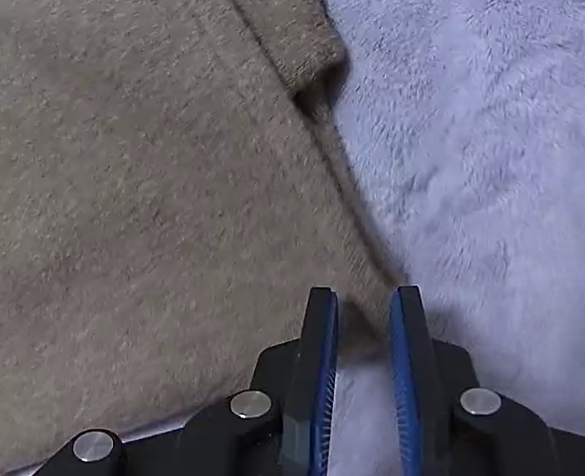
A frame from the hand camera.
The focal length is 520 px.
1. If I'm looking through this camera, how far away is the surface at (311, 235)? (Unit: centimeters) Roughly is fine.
Looks like 14 cm.
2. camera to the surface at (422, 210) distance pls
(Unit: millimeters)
That's 134 mm.
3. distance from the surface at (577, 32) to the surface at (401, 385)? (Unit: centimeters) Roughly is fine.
Just about 11 cm.
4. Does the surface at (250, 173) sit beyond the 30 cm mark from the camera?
No.
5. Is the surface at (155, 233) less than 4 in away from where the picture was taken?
No.
